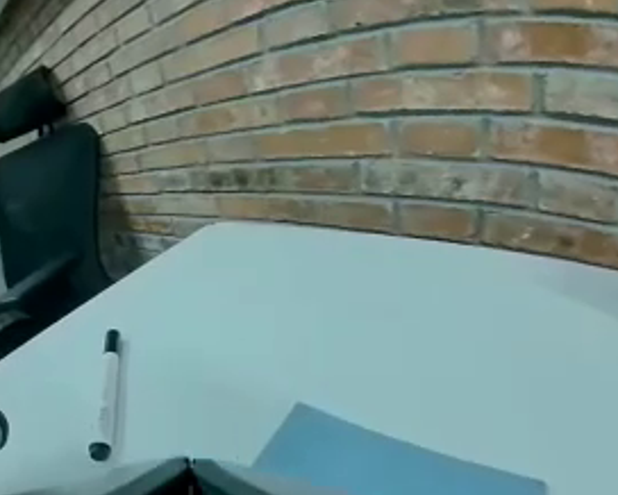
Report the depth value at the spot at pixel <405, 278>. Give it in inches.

14.1 in from the camera.

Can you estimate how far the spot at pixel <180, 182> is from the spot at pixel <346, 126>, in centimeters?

They're about 40.8 cm apart.

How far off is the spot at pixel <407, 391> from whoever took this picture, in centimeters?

Somewhere near 22.9 cm.

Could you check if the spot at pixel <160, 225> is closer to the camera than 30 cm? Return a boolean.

False

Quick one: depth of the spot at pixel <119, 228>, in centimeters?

Estimated at 96.3 cm.

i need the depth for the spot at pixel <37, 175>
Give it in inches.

About 32.0 in.

